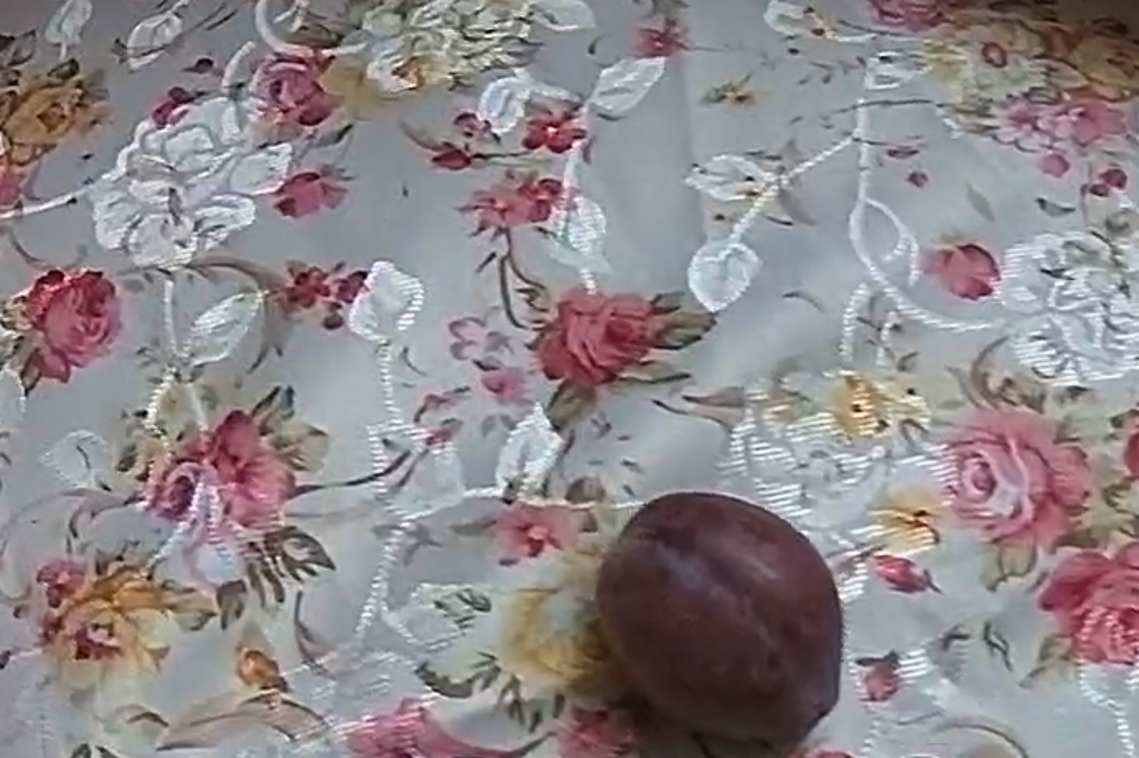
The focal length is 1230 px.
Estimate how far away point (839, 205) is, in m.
0.238
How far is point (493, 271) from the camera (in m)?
0.229
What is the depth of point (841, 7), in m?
0.259
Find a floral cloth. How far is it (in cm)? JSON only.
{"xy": [523, 168], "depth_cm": 23.8}
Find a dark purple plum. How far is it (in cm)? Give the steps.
Location: (721, 638)
Edge pixels: (592, 598), (843, 648)
Span in pixels = √((843 − 592)² + (648 − 598)²) = 256 px
True span ≈ 3.9 cm
Depth = focal length × true span ÷ span in pixels = 1230 × 3.9 ÷ 256 = 18.7 cm
